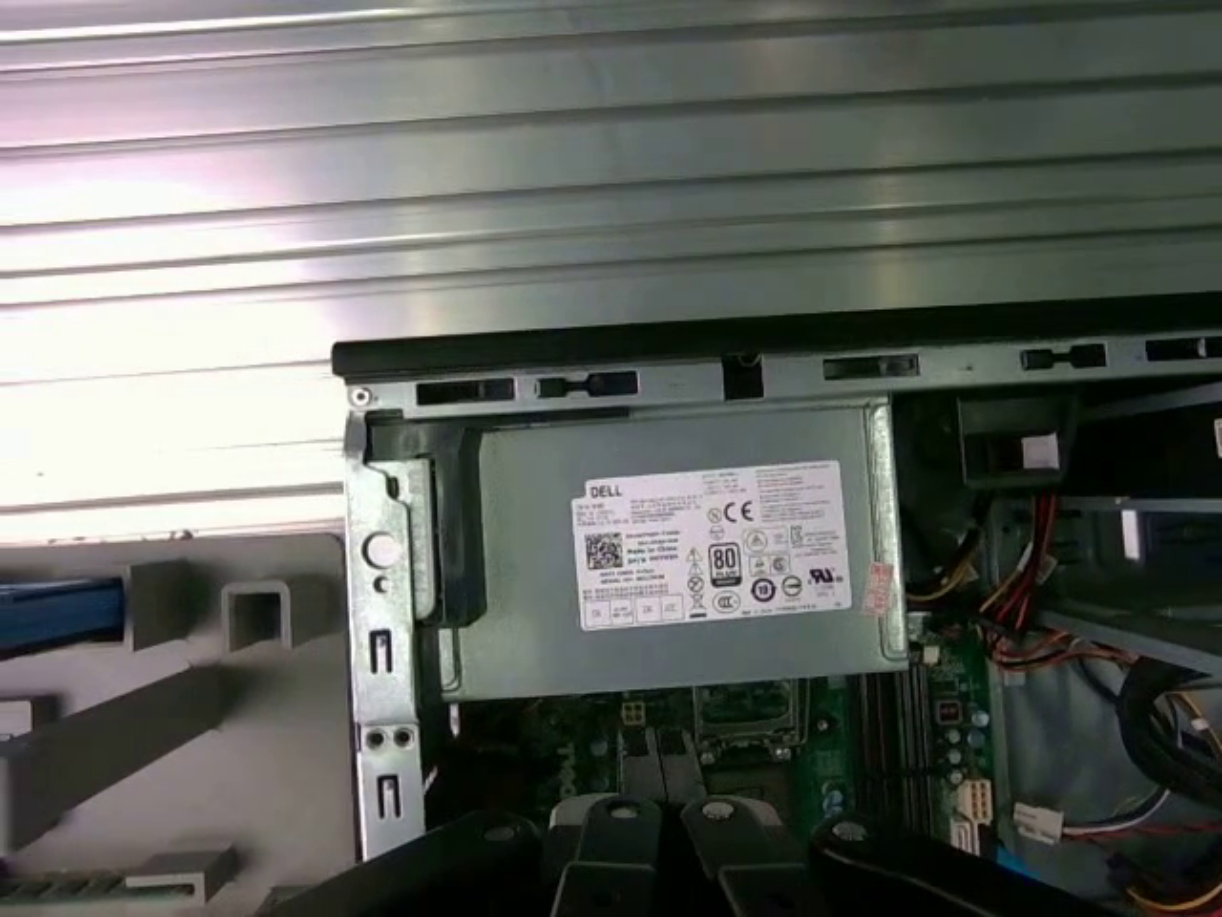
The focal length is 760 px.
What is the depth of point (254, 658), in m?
0.364
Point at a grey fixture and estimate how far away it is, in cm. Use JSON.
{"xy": [231, 705], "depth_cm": 36.3}
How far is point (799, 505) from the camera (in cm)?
21.6
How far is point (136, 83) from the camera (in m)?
0.381
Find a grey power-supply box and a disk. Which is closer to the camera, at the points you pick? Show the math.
Grey power-supply box: pixel (669, 553), depth ≈ 21.5 cm
Disk: pixel (58, 614), depth ≈ 29.0 cm
Comparison: 21.5 < 29.0
Closer to the camera: grey power-supply box
